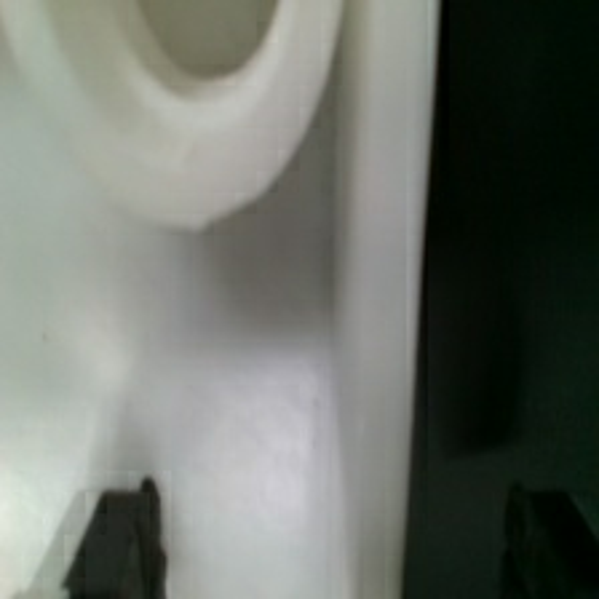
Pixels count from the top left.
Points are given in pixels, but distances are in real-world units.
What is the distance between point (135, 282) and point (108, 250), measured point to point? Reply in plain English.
I'd say 0.2 inches.
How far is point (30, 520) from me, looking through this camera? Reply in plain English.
Somewhere near 3.4 inches.
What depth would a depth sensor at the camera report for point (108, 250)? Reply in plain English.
Roughly 3.0 inches.
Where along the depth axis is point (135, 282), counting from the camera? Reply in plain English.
It's 3.1 inches away.
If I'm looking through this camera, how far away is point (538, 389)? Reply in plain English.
Somewhere near 3.6 inches.
